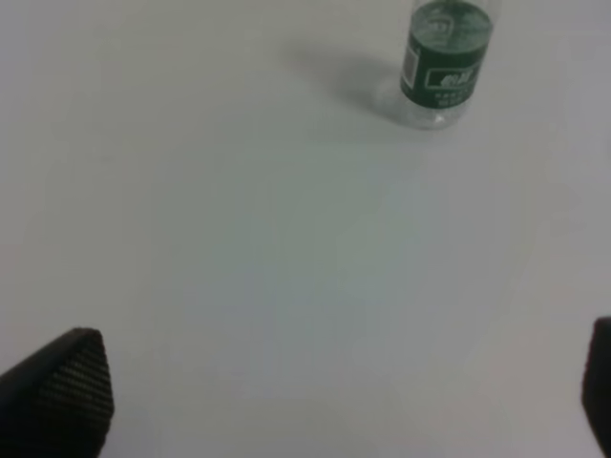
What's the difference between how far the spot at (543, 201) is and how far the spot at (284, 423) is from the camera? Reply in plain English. It's 10.0 cm deeper.
